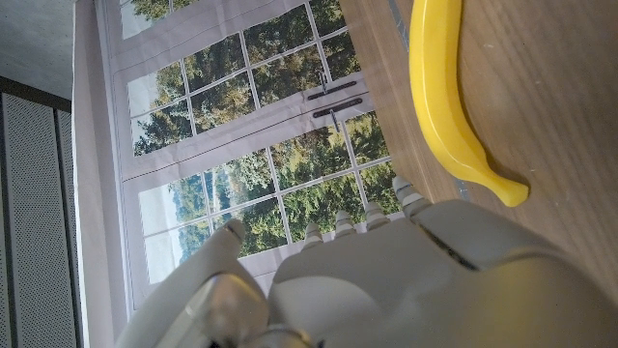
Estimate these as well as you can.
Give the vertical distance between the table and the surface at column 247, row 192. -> 361 millimeters
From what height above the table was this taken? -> 120 millimeters
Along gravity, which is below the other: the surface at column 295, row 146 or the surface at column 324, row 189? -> the surface at column 324, row 189
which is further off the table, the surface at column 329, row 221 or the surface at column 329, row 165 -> the surface at column 329, row 221
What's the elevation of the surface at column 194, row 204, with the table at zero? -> 516 millimeters
